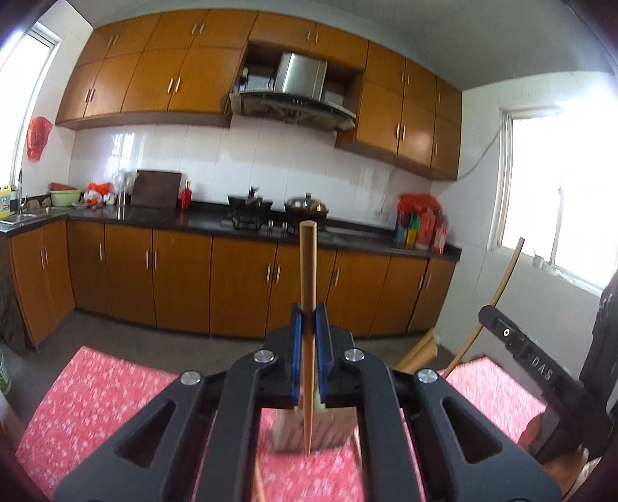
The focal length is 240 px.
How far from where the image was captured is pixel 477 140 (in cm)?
155.5

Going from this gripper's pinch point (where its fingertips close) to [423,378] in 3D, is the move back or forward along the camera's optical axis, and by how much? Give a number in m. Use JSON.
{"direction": "back", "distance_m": 0.066}

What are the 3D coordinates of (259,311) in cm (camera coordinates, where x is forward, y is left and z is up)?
(146.8, 31.2, -37.6)

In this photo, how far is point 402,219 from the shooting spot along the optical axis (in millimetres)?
2065

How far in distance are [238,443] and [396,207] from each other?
233.1 cm

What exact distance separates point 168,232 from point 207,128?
95.8 cm

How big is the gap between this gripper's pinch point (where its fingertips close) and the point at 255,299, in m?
1.373

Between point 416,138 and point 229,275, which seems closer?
point 229,275

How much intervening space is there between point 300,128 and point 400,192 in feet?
3.651

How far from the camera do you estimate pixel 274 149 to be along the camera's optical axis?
1759mm

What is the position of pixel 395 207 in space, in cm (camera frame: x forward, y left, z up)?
(215.1, -84.1, 42.9)

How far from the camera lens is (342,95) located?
69.29 inches

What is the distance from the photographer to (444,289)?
1.837 m

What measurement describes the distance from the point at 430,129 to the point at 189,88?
6.238 feet

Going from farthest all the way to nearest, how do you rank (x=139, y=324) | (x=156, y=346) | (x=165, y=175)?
(x=165, y=175)
(x=139, y=324)
(x=156, y=346)

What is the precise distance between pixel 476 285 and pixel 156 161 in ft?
9.130

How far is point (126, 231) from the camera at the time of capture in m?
1.114

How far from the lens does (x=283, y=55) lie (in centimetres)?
129.0

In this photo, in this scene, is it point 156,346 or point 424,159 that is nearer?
point 156,346

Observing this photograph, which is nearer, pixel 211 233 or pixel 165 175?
pixel 211 233

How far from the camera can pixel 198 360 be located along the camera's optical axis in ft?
3.972

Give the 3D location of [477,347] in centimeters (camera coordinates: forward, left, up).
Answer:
(144.9, -137.7, -77.2)

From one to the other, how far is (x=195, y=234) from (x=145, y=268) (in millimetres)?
405

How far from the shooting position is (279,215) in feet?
5.624

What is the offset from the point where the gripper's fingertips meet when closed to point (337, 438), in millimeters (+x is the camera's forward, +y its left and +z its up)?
(165, -47, -267)

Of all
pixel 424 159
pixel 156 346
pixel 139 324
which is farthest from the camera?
pixel 424 159

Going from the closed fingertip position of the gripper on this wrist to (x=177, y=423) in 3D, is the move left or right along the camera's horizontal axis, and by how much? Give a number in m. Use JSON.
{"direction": "left", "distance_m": 0.035}
